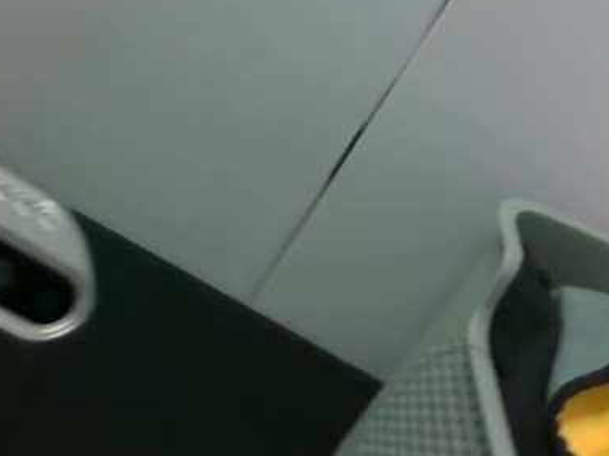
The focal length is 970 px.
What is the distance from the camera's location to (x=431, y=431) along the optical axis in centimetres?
48.1

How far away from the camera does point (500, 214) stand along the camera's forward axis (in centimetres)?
51.1

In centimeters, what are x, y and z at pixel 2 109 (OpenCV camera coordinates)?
(-20.5, -8.0, 65.9)

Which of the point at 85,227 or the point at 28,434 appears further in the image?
the point at 85,227

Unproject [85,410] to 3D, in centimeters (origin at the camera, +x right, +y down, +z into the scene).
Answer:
(-11.9, 9.9, 52.5)

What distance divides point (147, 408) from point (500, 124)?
277mm

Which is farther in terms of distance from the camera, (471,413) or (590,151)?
(590,151)

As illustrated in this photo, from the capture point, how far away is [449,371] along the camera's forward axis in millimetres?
491

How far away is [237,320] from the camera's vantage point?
0.67 metres

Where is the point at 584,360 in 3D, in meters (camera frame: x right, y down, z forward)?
(0.125, 0.060, 0.443)

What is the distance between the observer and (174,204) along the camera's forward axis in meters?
0.67

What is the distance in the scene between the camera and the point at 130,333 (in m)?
0.59

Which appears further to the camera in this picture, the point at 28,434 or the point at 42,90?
the point at 42,90

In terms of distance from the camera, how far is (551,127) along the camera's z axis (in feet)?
1.99

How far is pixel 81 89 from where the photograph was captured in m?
0.64

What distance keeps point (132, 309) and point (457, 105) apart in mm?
241

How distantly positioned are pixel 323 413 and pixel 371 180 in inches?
6.16

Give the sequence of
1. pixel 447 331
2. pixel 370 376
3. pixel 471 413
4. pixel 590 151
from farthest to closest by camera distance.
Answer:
pixel 370 376
pixel 590 151
pixel 447 331
pixel 471 413

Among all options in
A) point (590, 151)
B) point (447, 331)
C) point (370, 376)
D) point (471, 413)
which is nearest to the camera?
point (471, 413)

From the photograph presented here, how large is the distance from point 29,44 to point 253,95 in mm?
150

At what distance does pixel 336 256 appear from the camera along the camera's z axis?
673mm

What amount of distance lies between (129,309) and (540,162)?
0.904 ft

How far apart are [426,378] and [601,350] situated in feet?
0.33
